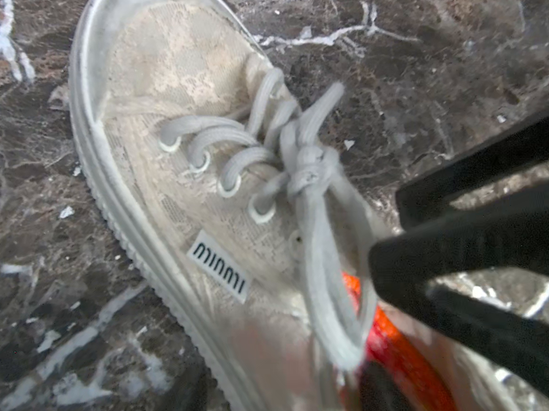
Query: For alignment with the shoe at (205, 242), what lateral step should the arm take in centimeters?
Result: 2.5cm to the left
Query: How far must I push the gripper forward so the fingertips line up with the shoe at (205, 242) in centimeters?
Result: 2.9cm
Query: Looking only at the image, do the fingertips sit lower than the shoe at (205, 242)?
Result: yes
